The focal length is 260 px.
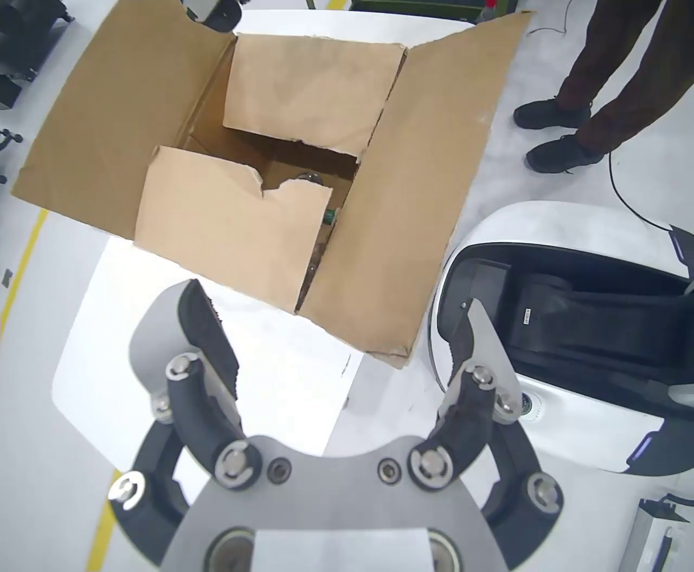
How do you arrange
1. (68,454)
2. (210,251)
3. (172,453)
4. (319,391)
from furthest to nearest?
(68,454) > (319,391) > (210,251) > (172,453)

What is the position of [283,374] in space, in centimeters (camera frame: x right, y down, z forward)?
(-8.4, 13.6, 40.6)

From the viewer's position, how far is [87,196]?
0.271m

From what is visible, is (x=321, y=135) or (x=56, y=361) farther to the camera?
(x=56, y=361)

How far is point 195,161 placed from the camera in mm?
291

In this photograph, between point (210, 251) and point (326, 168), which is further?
point (326, 168)

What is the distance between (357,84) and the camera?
11.08 inches

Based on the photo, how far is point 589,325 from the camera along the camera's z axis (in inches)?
22.07

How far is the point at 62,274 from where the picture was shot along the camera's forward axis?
1452mm

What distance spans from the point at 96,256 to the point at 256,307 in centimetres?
157.4

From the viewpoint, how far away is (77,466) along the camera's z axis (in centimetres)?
124.1

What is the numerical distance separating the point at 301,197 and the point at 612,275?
0.732 meters

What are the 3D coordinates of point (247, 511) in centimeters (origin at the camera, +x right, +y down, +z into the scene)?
(-1.9, 4.9, 5.4)

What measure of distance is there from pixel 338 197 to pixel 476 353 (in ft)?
1.243

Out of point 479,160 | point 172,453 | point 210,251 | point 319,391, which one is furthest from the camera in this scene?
point 319,391

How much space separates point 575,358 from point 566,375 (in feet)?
0.158

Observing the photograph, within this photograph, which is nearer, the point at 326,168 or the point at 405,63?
the point at 405,63

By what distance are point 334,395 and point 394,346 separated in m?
0.257

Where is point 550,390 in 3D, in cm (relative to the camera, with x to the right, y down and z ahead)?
(44.6, 21.4, 51.6)

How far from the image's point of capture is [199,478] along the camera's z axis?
41.1cm

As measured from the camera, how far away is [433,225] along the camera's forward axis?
16.6cm

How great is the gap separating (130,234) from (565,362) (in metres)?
0.861

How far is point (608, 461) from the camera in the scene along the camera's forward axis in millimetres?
479
